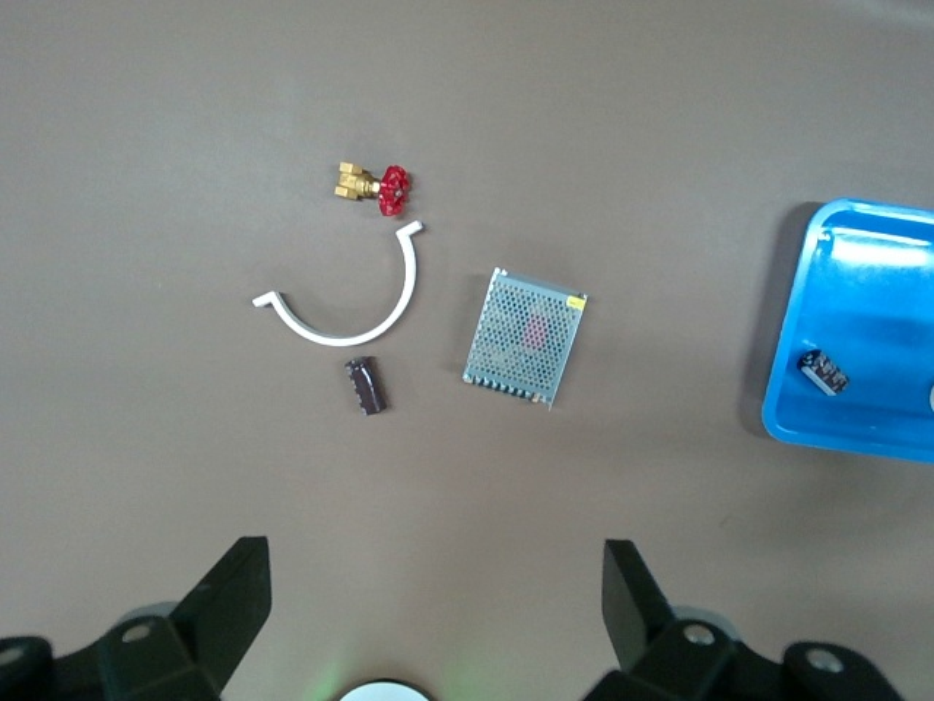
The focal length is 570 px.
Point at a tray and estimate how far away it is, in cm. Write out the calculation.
Pixel: (861, 294)
Edge pixels: (845, 451), (878, 203)
Apparent span = sqrt((878 - 845)^2 + (451 - 203)^2) = 250 px
Real span ≈ 26.4 cm
Depth = focal length * real span / apparent span = 570 * 26.4 / 250 = 60.2 cm
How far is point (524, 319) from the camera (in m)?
0.599
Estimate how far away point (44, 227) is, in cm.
61.5
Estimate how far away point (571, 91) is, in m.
0.586
